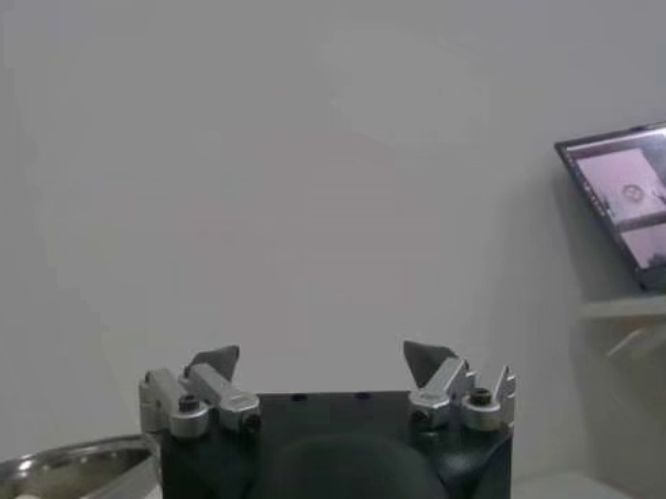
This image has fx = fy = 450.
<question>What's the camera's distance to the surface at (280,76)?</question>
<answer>The surface at (280,76) is at a depth of 719 millimetres.</answer>
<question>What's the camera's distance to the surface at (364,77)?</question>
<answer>The surface at (364,77) is at a depth of 741 millimetres.</answer>
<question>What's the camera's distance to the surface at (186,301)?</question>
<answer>The surface at (186,301) is at a depth of 648 millimetres.</answer>
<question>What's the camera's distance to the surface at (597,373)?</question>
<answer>The surface at (597,373) is at a depth of 721 millimetres.</answer>
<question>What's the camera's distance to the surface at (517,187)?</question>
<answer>The surface at (517,187) is at a depth of 752 millimetres.</answer>
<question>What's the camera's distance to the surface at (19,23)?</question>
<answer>The surface at (19,23) is at a depth of 669 millimetres.</answer>
